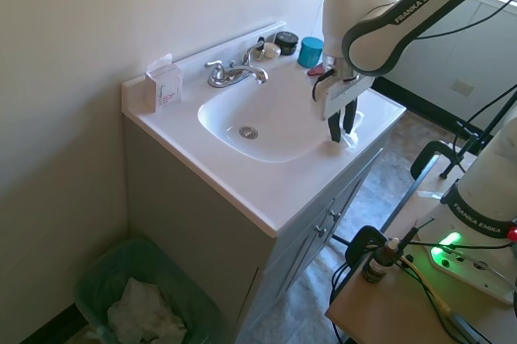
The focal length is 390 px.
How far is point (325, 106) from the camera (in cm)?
80.6
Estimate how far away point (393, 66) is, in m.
0.65
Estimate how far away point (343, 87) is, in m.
0.83
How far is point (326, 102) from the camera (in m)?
0.80
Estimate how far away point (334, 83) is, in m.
0.80
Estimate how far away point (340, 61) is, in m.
0.78
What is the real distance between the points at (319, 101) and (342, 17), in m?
0.17
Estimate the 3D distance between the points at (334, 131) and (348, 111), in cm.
6.1
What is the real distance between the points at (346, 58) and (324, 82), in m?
0.12
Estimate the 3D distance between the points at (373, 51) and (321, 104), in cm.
17.7
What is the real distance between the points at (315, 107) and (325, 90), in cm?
4.1
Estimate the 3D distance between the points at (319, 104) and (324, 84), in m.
0.04
